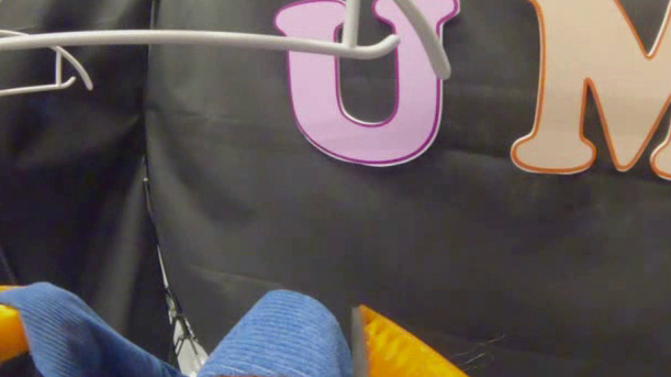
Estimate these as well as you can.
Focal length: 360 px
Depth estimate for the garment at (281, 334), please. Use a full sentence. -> The distance between the lens and the garment at (281, 334) is 109 millimetres.
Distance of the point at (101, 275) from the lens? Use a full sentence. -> From the lens, the point at (101, 275) is about 609 millimetres away.
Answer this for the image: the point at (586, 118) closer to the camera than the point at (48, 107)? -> Yep.
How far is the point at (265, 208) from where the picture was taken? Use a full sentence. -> From where the picture was taken, the point at (265, 208) is about 603 millimetres away.
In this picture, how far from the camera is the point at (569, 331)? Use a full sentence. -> From the lens, the point at (569, 331) is about 422 millimetres away.
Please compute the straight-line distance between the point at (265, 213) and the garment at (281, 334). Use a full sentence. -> Taking depth into account, the point at (265, 213) and the garment at (281, 334) are 509 millimetres apart.
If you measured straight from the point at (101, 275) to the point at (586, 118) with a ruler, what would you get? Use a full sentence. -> Between the point at (101, 275) and the point at (586, 118), the distance is 895 millimetres.
